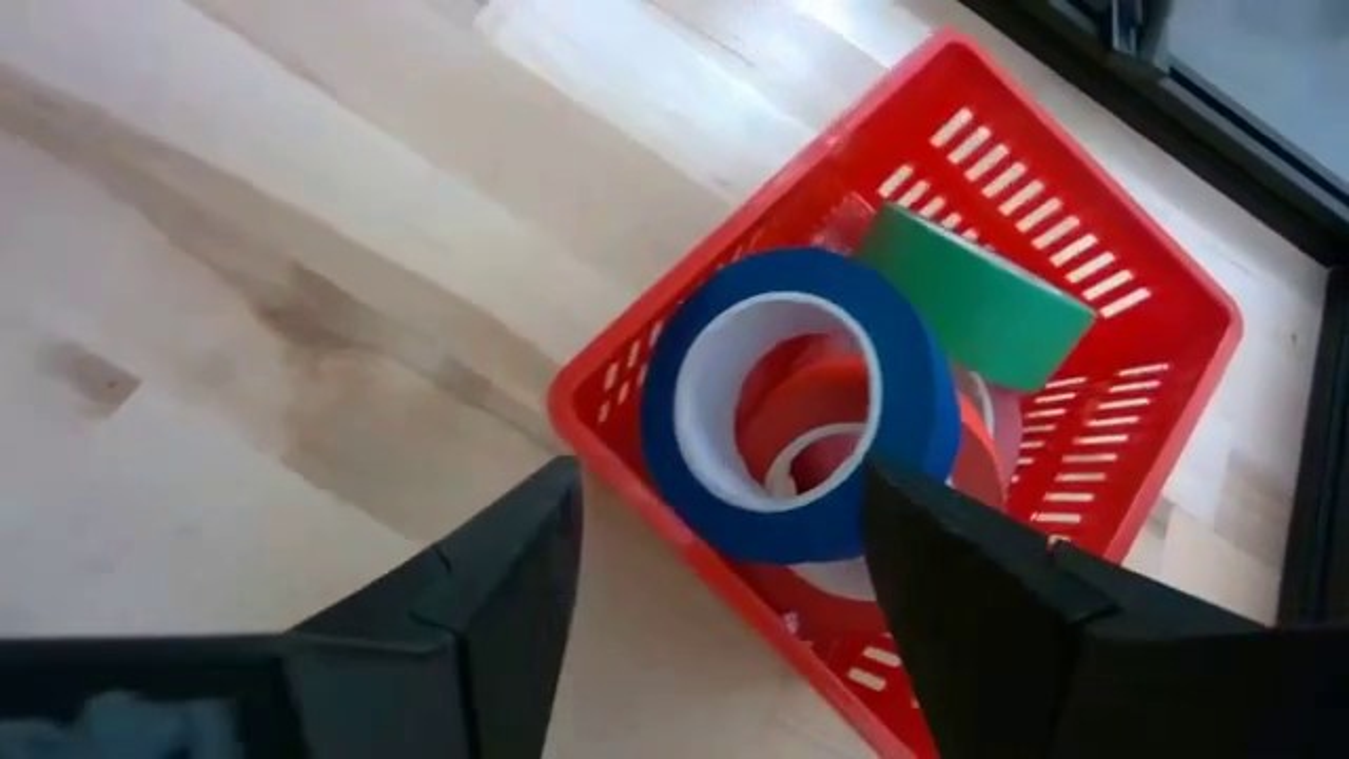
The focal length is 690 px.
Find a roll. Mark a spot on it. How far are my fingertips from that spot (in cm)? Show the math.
Where the fingertips would meet: pixel (736, 493), depth ≈ 10.9 cm
Roll: pixel (1008, 325), depth ≈ 15.9 cm
Forward = object depth - fingertip depth = 15.9 - 10.9 = 5.0 cm
Right of the fingertips ≈ 6.9 cm
Down from the fingertips ≈ -3.0 cm
Total distance = sqrt(forward^2 + right^2 + down^2) = sqrt(5.0^2 + 6.9^2 + (-3.0)^2) = 9.0 cm
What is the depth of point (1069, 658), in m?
0.059
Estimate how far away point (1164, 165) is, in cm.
26.8
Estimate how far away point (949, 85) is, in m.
0.180
